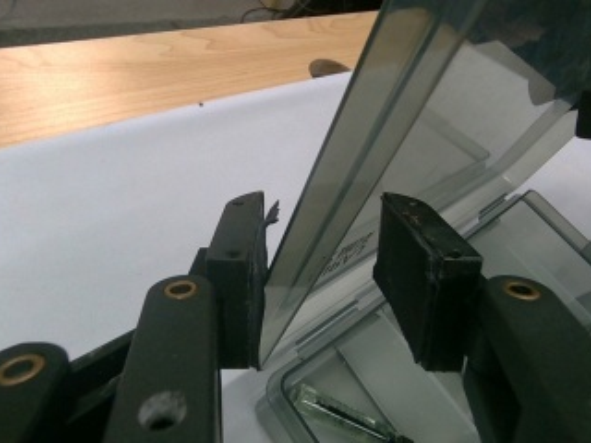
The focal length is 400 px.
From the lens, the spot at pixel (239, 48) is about 331mm away.
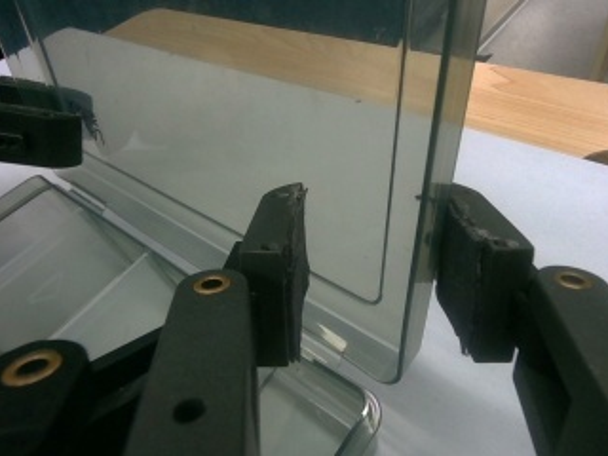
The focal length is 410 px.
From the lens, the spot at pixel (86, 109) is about 188mm away.
